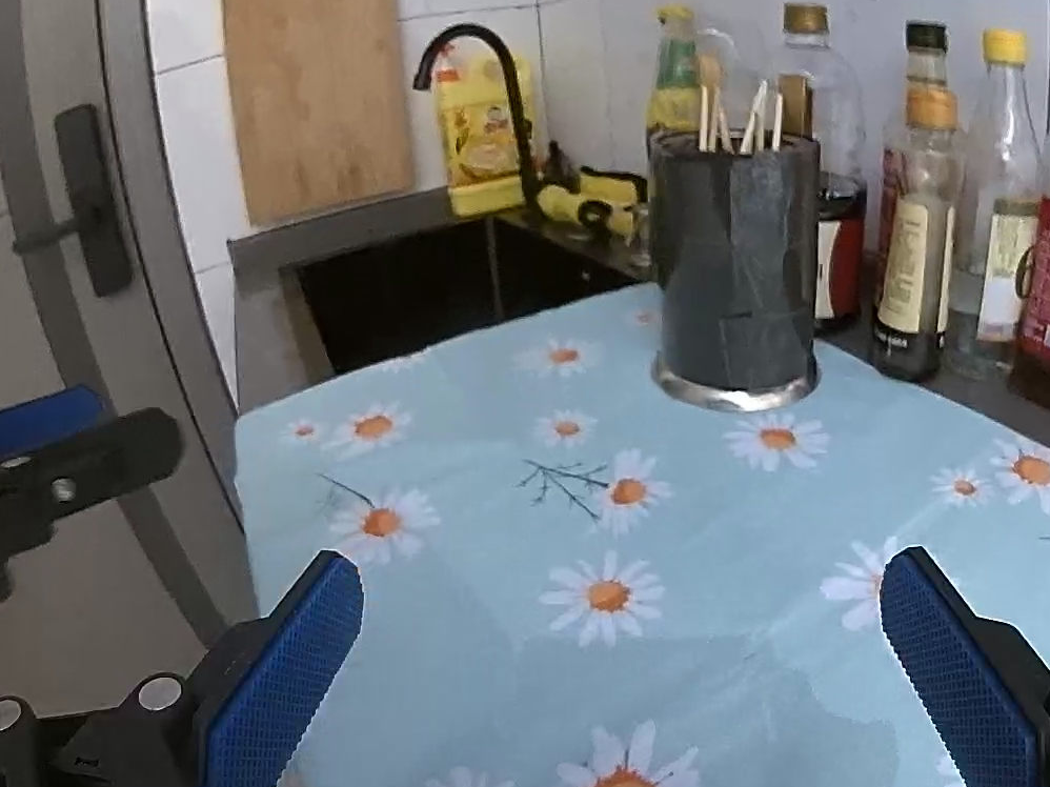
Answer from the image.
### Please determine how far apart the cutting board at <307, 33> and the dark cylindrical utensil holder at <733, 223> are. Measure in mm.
~727 millimetres

